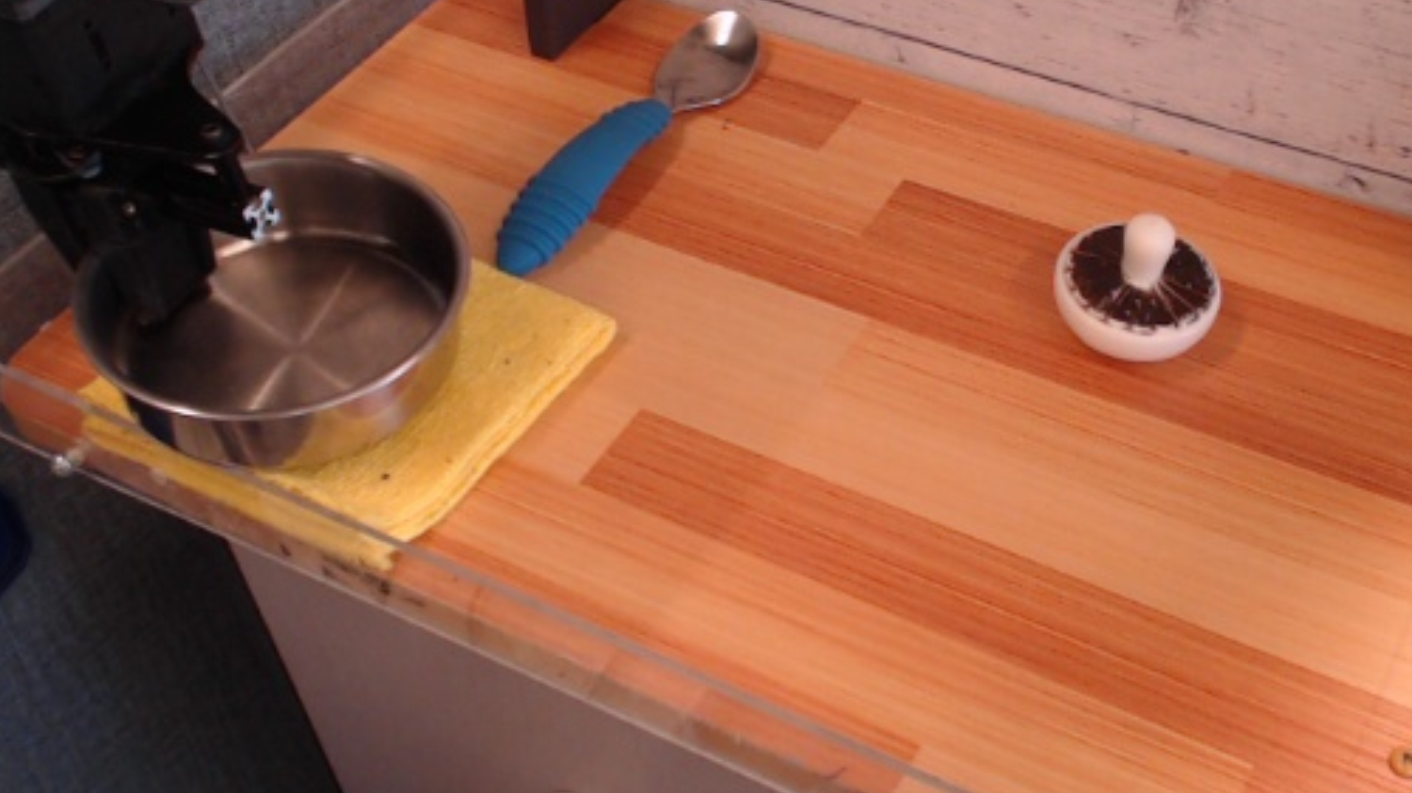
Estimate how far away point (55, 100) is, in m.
0.411
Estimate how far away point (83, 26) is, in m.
0.409
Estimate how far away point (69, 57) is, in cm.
40.7
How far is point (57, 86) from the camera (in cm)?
40.7
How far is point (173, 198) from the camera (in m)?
0.433
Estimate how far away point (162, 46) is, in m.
0.433
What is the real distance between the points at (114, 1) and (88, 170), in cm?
4.9
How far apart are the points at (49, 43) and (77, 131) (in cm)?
2.5
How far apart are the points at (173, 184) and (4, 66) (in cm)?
4.6
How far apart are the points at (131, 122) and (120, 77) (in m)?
0.012
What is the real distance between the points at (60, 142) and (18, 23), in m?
0.036
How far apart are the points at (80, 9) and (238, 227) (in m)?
0.062
